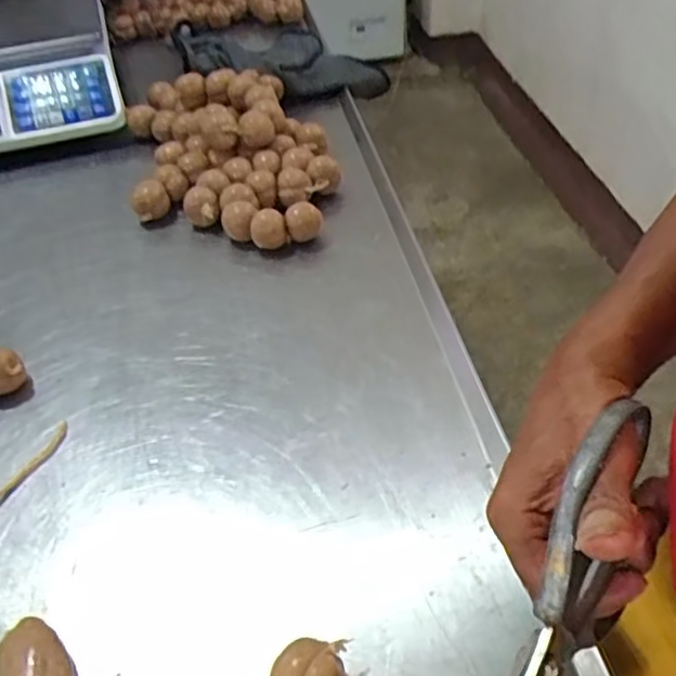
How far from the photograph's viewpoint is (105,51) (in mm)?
755

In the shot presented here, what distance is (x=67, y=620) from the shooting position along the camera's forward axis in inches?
15.52

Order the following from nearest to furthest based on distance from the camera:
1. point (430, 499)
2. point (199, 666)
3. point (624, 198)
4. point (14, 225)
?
point (199, 666)
point (430, 499)
point (14, 225)
point (624, 198)

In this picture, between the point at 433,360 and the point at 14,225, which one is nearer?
the point at 433,360

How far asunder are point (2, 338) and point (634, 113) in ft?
6.11

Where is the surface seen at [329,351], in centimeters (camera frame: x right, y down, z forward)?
(-0.6, 1.1, 52.7)

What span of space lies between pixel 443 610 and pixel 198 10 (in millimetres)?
915

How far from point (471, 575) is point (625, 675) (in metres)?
0.10

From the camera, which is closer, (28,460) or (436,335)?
(28,460)

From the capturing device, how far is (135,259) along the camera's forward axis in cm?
63.2

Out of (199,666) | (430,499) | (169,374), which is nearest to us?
(199,666)

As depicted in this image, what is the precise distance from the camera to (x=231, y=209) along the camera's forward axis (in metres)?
0.62

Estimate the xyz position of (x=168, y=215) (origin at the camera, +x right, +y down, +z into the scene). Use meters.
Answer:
(-0.168, -0.122, 0.659)

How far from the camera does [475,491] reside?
0.44m

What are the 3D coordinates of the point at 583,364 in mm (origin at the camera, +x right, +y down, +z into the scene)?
(119, 13, 324)

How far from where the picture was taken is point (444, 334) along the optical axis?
541mm

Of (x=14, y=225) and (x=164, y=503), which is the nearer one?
(x=164, y=503)

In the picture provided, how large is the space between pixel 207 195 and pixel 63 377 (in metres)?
0.22

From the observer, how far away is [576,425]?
299 mm

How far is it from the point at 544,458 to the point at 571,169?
1.90 m

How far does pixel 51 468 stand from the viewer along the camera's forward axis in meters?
0.47

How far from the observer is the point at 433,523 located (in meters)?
0.43

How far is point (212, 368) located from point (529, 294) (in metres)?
1.38
